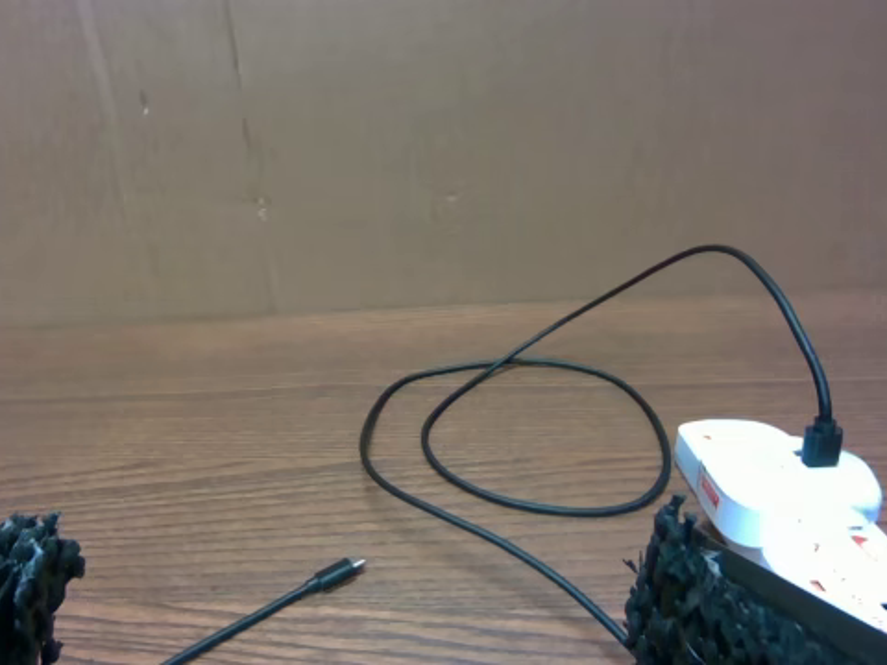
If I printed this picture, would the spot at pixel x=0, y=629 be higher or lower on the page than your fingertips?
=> lower
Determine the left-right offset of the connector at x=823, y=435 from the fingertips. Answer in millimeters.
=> right: 220 millimeters
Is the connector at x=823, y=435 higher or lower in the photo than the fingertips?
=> higher
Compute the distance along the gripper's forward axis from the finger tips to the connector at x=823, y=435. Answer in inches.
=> 6.5 inches
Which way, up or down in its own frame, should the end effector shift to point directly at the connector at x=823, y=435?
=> down
